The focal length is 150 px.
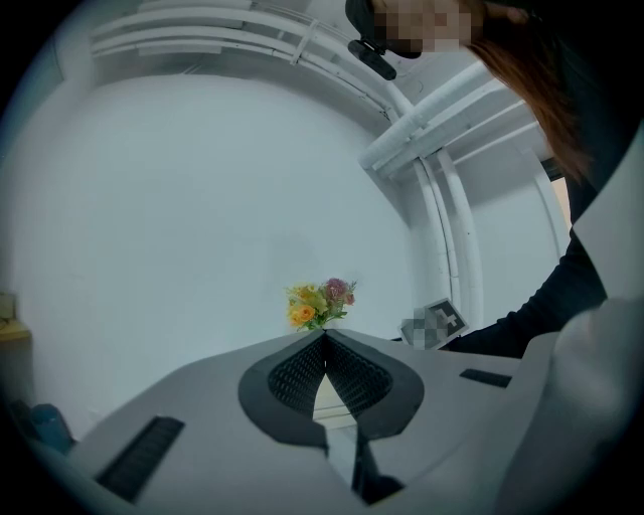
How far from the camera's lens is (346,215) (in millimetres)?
872

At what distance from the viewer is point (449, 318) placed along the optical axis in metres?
0.184

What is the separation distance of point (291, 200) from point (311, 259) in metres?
0.306

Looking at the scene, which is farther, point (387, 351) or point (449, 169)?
point (449, 169)

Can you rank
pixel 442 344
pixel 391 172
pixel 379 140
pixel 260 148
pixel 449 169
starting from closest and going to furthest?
pixel 442 344 < pixel 260 148 < pixel 449 169 < pixel 379 140 < pixel 391 172

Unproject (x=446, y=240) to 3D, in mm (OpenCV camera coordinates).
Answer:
(754, -96, 776)

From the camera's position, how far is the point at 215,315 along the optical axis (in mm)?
475

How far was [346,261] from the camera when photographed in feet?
2.655

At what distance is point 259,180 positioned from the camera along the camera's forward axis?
652mm

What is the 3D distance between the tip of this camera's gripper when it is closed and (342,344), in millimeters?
24

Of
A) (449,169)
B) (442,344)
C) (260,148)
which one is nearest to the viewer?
(442,344)

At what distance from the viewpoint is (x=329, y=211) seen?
0.816 metres

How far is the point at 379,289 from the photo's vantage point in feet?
2.940

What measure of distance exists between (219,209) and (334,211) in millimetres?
575

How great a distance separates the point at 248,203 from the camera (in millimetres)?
611

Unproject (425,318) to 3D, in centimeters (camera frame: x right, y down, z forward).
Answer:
(15.1, 9.1, 19.0)

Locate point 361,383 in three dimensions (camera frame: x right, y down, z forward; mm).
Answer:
(22, 71, 69)

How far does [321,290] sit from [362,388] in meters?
0.415

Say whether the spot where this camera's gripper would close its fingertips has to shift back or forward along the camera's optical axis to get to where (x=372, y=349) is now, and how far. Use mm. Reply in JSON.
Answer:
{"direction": "back", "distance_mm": 34}

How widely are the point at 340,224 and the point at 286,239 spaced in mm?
331

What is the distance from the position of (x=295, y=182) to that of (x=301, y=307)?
0.645 metres

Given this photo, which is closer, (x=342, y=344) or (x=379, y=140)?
(x=342, y=344)

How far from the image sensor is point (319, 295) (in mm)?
440

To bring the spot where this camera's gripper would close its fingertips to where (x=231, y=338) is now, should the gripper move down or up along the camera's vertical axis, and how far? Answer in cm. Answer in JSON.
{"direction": "down", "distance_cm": 25.7}

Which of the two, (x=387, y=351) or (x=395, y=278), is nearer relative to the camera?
(x=387, y=351)

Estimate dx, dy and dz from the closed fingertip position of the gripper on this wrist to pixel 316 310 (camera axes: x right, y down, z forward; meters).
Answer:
(-0.026, 0.100, 0.309)

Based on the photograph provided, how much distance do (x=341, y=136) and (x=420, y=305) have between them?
1522 millimetres
